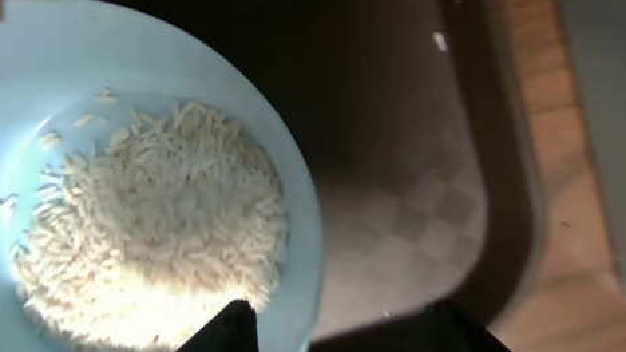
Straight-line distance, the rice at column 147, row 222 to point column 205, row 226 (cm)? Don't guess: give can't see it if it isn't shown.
1.8 centimeters
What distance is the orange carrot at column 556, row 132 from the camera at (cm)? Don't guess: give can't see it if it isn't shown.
can't see it
